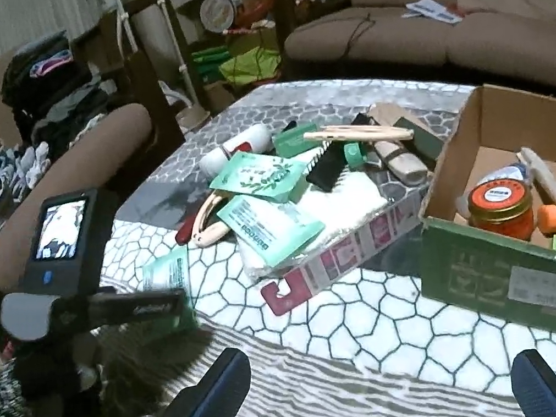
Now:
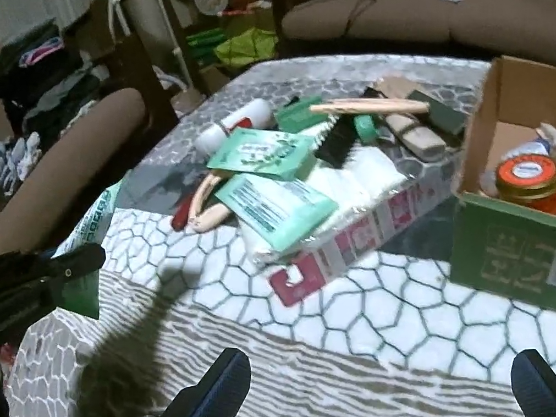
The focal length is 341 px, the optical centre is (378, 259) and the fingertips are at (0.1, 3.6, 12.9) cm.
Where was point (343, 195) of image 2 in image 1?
[330, 217]
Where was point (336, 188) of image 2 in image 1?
[324, 210]
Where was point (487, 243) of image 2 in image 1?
[451, 262]
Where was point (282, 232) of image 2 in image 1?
[275, 249]
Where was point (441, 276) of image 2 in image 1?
[415, 291]
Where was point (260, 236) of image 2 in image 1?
[255, 252]
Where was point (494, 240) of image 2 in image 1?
[456, 259]
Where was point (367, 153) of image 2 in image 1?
[354, 178]
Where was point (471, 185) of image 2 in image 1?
[441, 209]
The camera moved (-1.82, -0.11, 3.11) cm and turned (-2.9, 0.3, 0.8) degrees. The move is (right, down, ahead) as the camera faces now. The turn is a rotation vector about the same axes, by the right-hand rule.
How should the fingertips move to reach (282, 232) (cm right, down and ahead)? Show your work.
Match in image 1: (275, 249)
Lens distortion: small
With the camera's turn undone = (275, 249) rotated by (2.9, -0.3, -0.8) degrees = (273, 233)
Shift in x = 273 − 282 = -9 px, too small to triangulate
Depth ≈ 27.8 cm
Right of the camera ≈ -8.1 cm
Down from the camera ≈ -2.3 cm
Offset = (right, down, depth) − fingertips = (-8.1, -2.3, 27.8) − (0.1, 3.6, 12.9) = (-8.2, -5.9, 14.9) cm
Between the fingers? no
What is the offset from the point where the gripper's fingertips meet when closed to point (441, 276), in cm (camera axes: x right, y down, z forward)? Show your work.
Match in image 1: (415, 291)
Lens distortion: small
With the camera's turn undone = (415, 291) rotated by (2.9, -0.3, -0.8) degrees = (413, 273)
Shift in x = 413 − 441 = -28 px
Pixels from centre = 413 − 378 = 35 px
Depth = (focal length × move right − pixels from centre × move ahead) ÷ shift = (341 × (-1.82) − 35 × 3.11) ÷ (-28) = (-620.62 − 108.85) ÷ (-28) = -729.47 ÷ (-28) = 26.1 cm
Right of the camera = (x − centre x) × depth ÷ focal length = (441 − 378) × 26.1 ÷ 341 = 4.8 cm
Down from the camera = (y − centre y) × depth ÷ focal length = (276 − 259) × 26.1 ÷ 341 = 1.3 cm
Offset = (right, down, depth) − fingertips = (4.8, 1.3, 26.1) − (0.1, 3.6, 12.9) = (4.7, -2.3, 13.2) cm
Between the fingers? no
